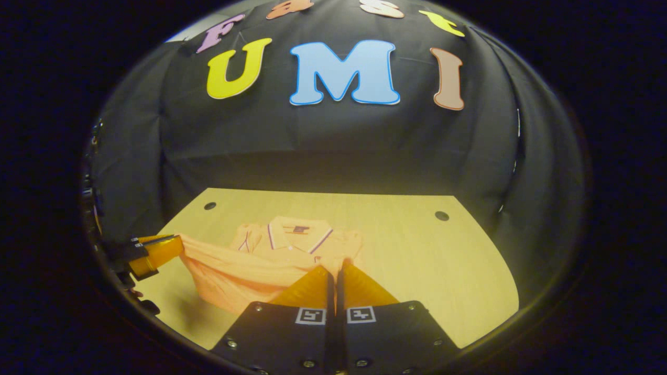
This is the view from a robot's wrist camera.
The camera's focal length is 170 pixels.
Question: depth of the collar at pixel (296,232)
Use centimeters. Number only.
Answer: 39.7

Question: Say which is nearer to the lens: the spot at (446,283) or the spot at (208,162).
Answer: spot at (446,283)

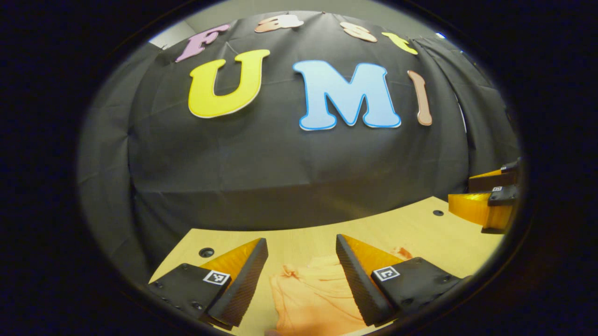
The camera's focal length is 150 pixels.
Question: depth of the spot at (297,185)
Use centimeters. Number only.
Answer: 46.1

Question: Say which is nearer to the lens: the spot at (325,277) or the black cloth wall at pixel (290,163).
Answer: spot at (325,277)

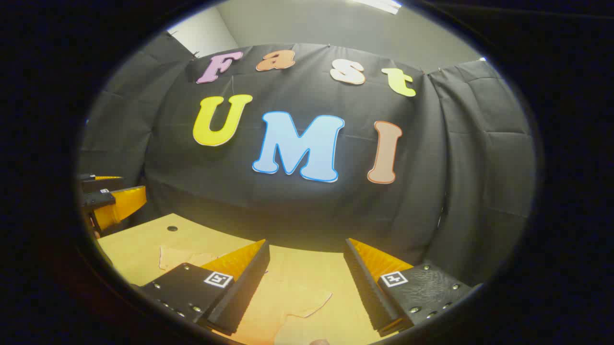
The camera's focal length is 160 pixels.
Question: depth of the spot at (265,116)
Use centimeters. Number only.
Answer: 61.8

